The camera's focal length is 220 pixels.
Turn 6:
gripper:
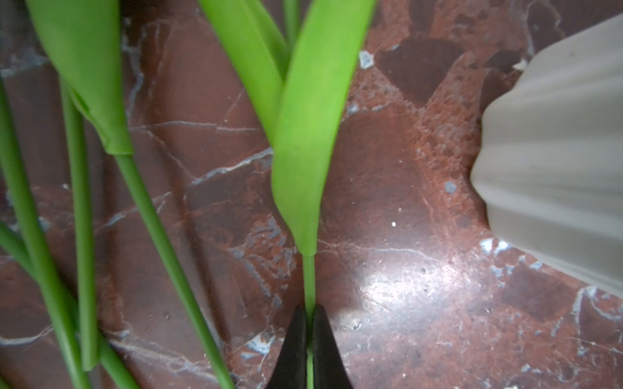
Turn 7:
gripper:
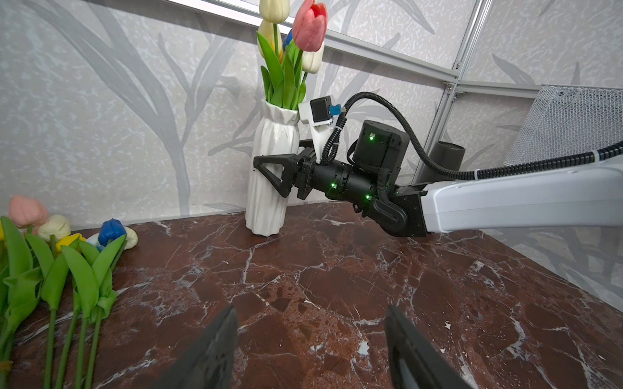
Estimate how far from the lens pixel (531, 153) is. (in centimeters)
56.3 centimeters

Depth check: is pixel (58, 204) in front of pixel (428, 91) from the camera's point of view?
Yes

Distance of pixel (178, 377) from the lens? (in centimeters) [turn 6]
10.1 centimeters

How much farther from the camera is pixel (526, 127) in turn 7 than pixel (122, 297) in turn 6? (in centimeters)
43.7 centimeters

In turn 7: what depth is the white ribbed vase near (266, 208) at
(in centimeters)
41.8 centimeters

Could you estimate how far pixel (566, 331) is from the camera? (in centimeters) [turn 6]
10.2 centimeters

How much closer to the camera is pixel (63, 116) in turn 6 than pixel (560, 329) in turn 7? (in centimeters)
29.7 centimeters

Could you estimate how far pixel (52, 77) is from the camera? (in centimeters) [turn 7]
34.4 centimeters

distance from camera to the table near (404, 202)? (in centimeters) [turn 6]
9.1 centimeters

